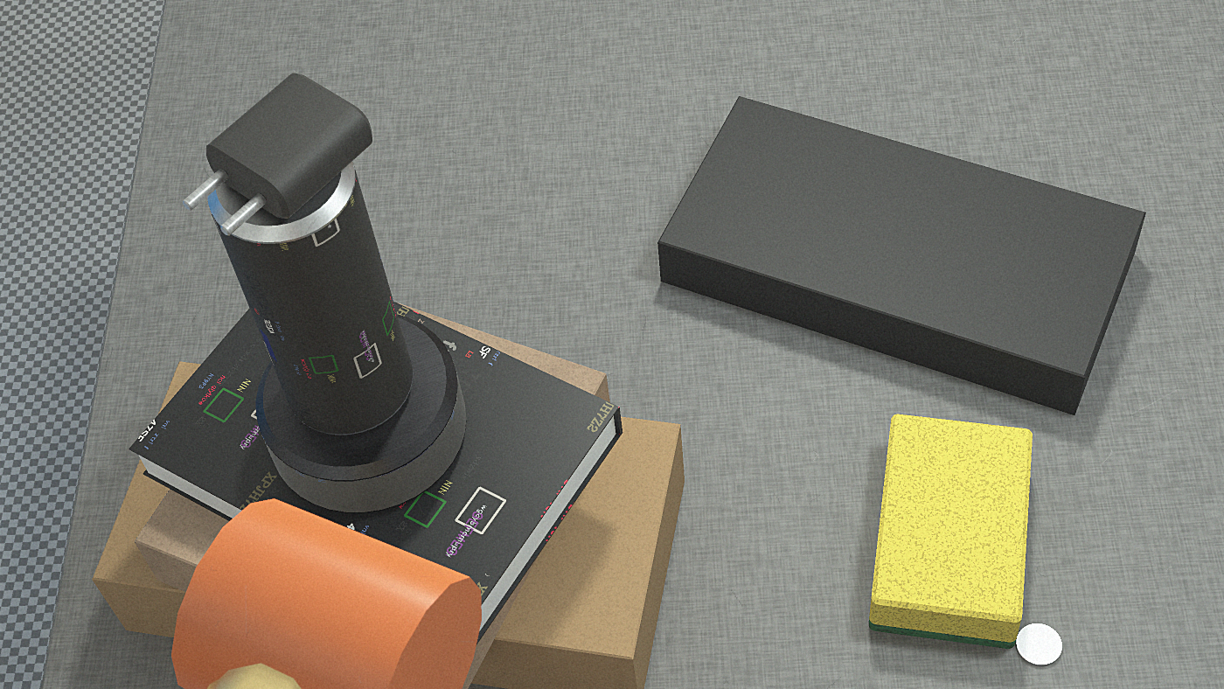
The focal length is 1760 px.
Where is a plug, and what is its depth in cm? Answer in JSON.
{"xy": [284, 149], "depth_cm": 60.3}
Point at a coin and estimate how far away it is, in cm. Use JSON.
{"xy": [1039, 644], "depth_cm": 80.1}
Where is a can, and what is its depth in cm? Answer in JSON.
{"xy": [322, 305], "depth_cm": 64.3}
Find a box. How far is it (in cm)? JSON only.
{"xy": [903, 252], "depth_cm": 89.4}
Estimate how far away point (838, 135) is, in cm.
94.2
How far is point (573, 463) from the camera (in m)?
0.74
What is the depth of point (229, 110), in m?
1.03
